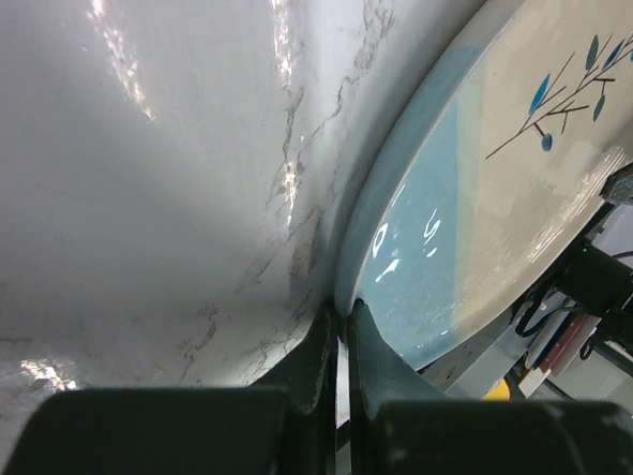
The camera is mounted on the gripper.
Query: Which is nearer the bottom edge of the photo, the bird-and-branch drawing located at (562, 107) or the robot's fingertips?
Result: the robot's fingertips
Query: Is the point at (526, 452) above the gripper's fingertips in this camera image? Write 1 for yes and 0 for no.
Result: 0
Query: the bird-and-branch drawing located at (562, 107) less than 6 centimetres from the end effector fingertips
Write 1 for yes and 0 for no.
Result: 0
